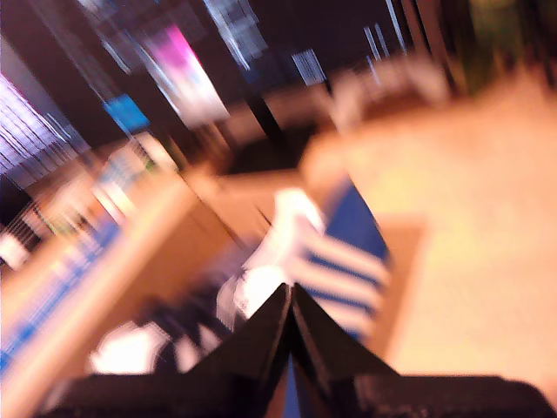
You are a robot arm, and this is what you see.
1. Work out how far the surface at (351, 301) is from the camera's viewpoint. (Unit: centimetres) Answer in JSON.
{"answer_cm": 31.1}
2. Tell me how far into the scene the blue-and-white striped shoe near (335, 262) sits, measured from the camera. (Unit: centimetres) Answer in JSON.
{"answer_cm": 29.9}
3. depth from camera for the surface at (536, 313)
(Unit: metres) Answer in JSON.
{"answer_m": 0.268}
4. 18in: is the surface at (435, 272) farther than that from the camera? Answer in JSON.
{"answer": false}
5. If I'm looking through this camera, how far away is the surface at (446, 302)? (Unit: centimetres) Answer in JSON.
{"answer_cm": 30.3}
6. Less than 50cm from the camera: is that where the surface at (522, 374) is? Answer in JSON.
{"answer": true}
